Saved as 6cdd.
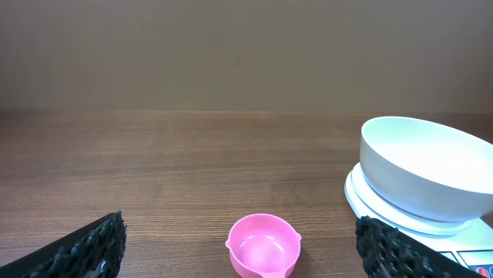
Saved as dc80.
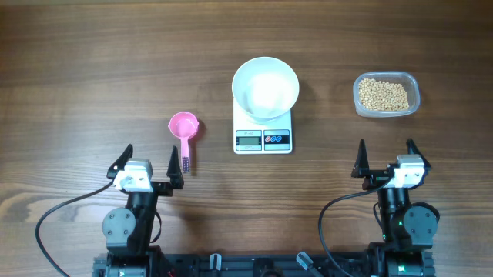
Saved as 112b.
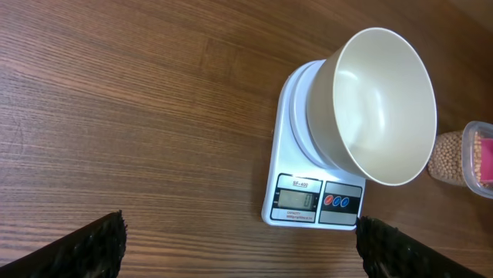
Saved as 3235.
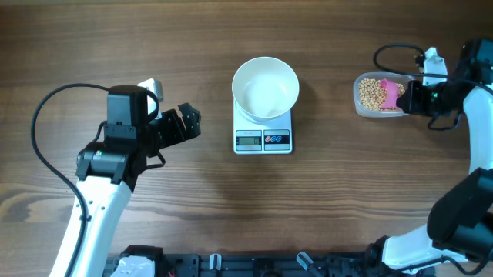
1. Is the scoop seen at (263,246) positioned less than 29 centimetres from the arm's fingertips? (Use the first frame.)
Yes.
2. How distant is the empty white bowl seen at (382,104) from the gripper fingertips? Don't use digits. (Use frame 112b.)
Thirty-one centimetres.
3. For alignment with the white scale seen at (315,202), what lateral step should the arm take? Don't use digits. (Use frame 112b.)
Right by nine centimetres.
